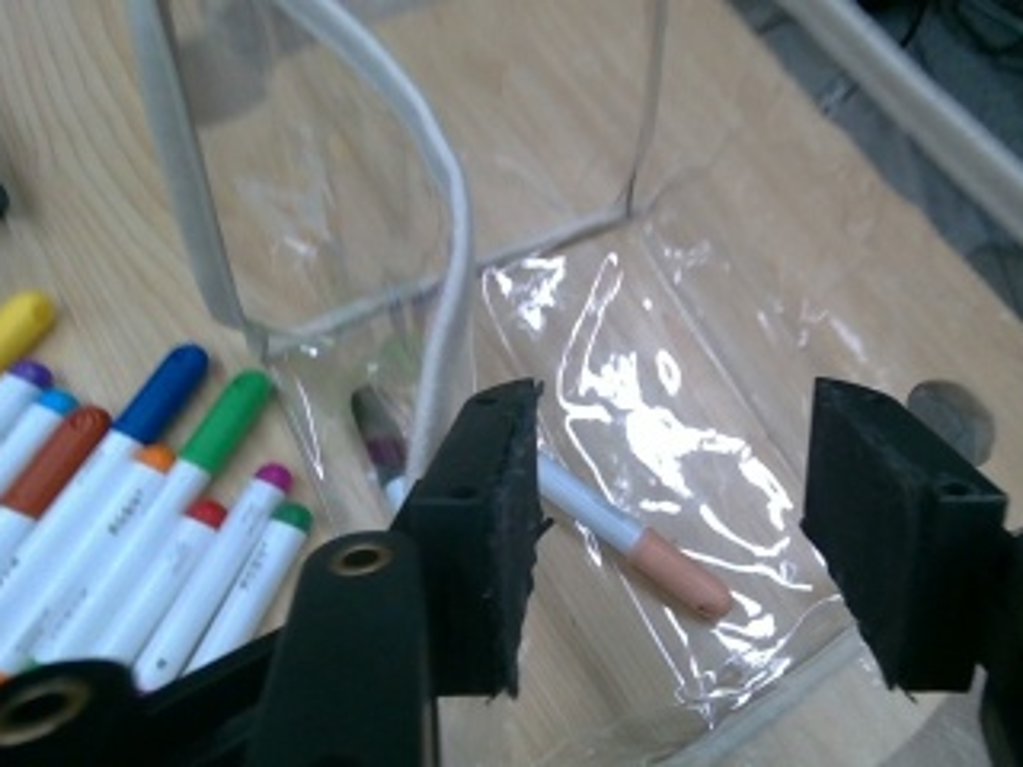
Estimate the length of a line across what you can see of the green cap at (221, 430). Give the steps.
Actual size ≈ 4.5 cm
Opposite edges: (196, 466), (261, 375)
Apparent size = √((261 - 196)² + (466 - 375)²) = 112 px
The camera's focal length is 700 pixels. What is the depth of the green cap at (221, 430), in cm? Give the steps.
Distance from the camera = focal length · actual size / apparent size = 700 · 4.5 / 112 = 28.1 cm
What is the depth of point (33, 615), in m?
0.244
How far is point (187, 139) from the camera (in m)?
0.181
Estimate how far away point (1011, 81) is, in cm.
153.1
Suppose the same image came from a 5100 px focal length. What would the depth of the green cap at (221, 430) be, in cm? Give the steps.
Distance from the camera = focal length · actual size / apparent size = 5100 · 4.5 / 112 = 204.9 cm
